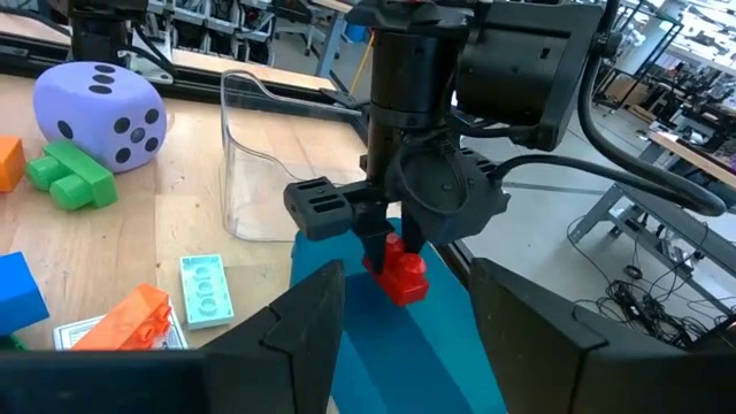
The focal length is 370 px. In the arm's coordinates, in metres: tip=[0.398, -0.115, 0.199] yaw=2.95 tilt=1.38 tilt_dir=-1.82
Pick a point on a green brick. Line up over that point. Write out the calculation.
Green brick: pixel (64, 173)
Where the gripper would land: below the picture
Offset right in the picture ≈ -0.238 m
Offset up in the picture ≈ 0.200 m
Picture right, in the arm's axes = (cos(yaw), sin(yaw)) = (cos(2.95), sin(2.95)) = (-0.982, 0.190)
Picture up, in the arm's axes = (-sin(yaw), cos(yaw)) = (-0.190, -0.982)
Move = offset right × picture right + offset up × picture up = -0.238 × (-0.982, 0.190) + 0.200 × (-0.190, -0.982) = (0.196, -0.242) m
Target = tip + move = (0.398, -0.115) + (0.196, -0.242) = (0.594, -0.357) m
Length of the move = √(0.196² + (-0.242)²) = 0.311 m
Lined up to begin with (within 0.02 m)? 0.311 ≥ 0.02, so no
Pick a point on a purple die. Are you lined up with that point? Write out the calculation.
Purple die: pixel (98, 104)
Where the gripper would land: below the picture
Offset right in the picture ≈ -0.229 m
Offset up in the picture ≈ 0.236 m
Picture right, in the arm's axes = (cos(yaw), sin(yaw)) = (cos(2.95), sin(2.95)) = (-0.982, 0.190)
Picture up, in the arm's axes = (-sin(yaw), cos(yaw)) = (-0.190, -0.982)
Move = offset right × picture right + offset up × picture up = -0.229 × (-0.982, 0.190) + 0.236 × (-0.190, -0.982) = (0.180, -0.275) m
Target = tip + move = (0.398, -0.115) + (0.180, -0.275) = (0.578, -0.390) m
Length of the move = √(0.180² + (-0.275)²) = 0.329 m
Lined up (within 0.02 m)? 0.329 ≥ 0.02, so no
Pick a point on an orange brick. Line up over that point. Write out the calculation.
Orange brick: pixel (12, 147)
Where the gripper would land: below the picture
Offset right in the picture ≈ -0.277 m
Offset up in the picture ≈ 0.201 m
Picture right, in the arm's axes = (cos(yaw), sin(yaw)) = (cos(2.95), sin(2.95)) = (-0.982, 0.190)
Picture up, in the arm's axes = (-sin(yaw), cos(yaw)) = (-0.190, -0.982)
Move = offset right × picture right + offset up × picture up = -0.277 × (-0.982, 0.190) + 0.201 × (-0.190, -0.982) = (0.234, -0.250) m
Target = tip + move = (0.398, -0.115) + (0.234, -0.250) = (0.632, -0.365) m
Length of the move = √(0.234² + (-0.250)²) = 0.342 m
Lined up to begin with (within 0.02 m)? 0.342 ≥ 0.02, so no
